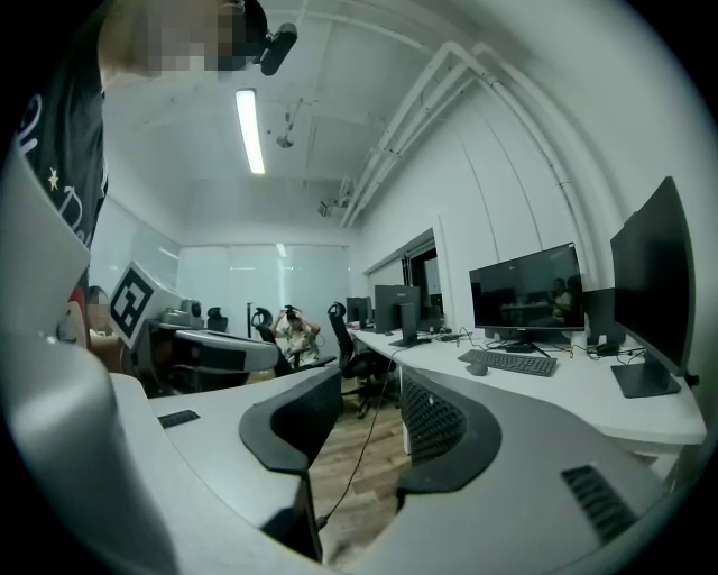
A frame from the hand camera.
Which of the surface at (499, 192) and the surface at (282, 228) is the camera farther from?
(a) the surface at (499, 192)
(b) the surface at (282, 228)
Answer:
(b) the surface at (282, 228)
Determine whether the surface at (320, 153) is located at a distance greater than 1.7 m from the camera.
(a) Yes
(b) No
Answer:
(a) Yes
What is the Euclidean distance between the surface at (355, 257) and the surface at (282, 228)?
(a) 1.67 m
(b) 3.01 m
Answer:
(a) 1.67 m
Guess how far the surface at (351, 266) is from the lens.
(a) 0.82 m
(b) 7.56 m
(c) 3.60 m
(d) 1.71 m
Answer:
(c) 3.60 m
For the log: distance between the surface at (320, 173) and the surface at (499, 192)?
(a) 4.43 m
(b) 3.16 m
(c) 6.21 m
Answer:
(b) 3.16 m
Please report the distance between the lens and the surface at (342, 244).
(a) 3.59 m
(b) 13.39 m
(c) 6.93 m
Answer:
(a) 3.59 m
